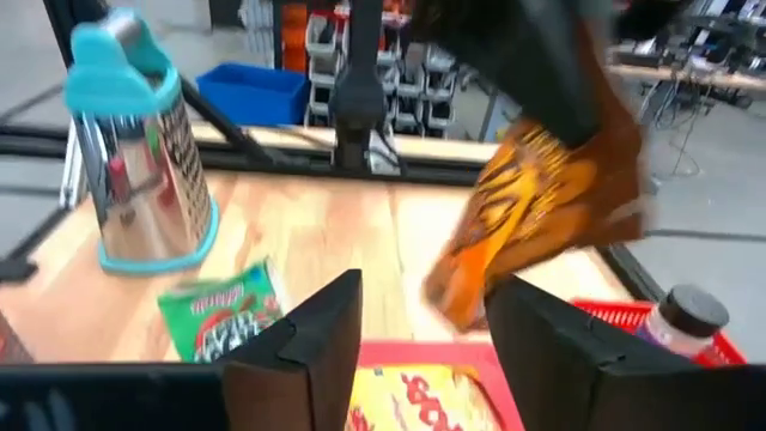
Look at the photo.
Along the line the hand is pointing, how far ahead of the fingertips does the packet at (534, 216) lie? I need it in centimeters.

1.2 cm

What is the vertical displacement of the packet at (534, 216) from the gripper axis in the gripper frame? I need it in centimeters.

1.6 cm up

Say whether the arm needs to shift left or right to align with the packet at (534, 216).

Right

